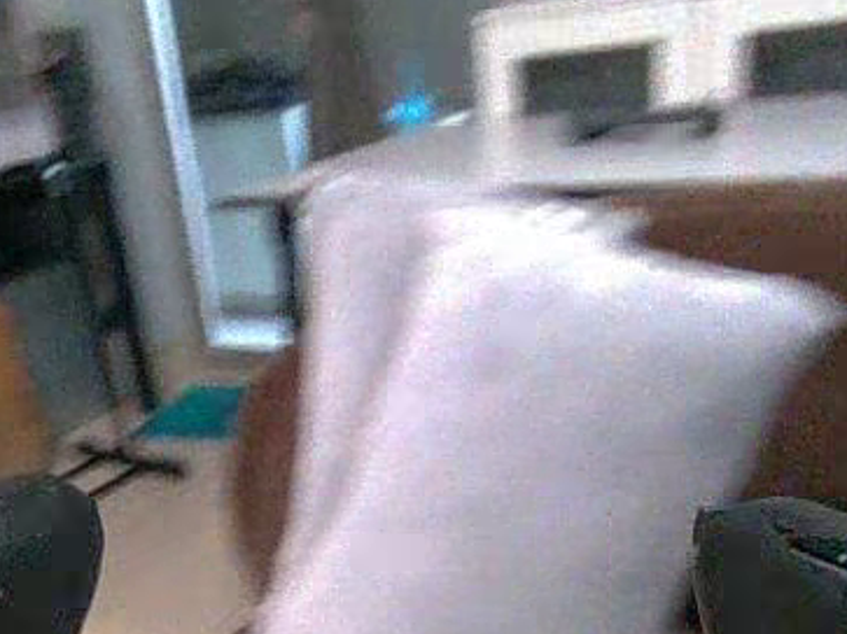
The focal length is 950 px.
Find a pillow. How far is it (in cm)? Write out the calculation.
Pixel: (584, 388)
Edge pixels: (353, 457), (681, 592)
Span in the image = sqrt((681 - 353)^2 + (592 - 457)^2) = 355 px
Actual span ≈ 22.9 cm
Depth = focal length * actual span / span in the image = 950 * 22.9 / 355 = 61.3 cm
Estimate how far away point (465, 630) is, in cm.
57.3
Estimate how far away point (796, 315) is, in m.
0.580
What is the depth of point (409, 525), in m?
0.603
